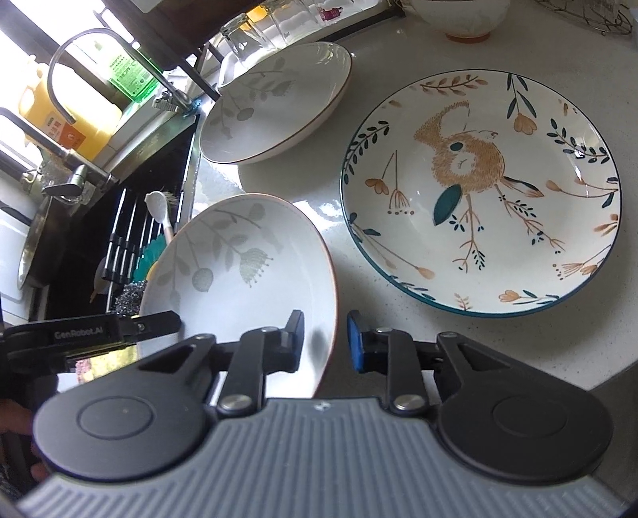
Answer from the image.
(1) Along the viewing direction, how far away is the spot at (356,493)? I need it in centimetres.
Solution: 3.3 cm
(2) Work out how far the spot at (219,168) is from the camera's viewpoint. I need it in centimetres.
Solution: 31.2 cm
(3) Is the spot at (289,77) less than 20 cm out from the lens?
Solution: No
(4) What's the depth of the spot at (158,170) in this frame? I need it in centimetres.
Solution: 47.0 cm
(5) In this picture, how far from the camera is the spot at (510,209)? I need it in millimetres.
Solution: 152 mm
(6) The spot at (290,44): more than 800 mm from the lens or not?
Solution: No
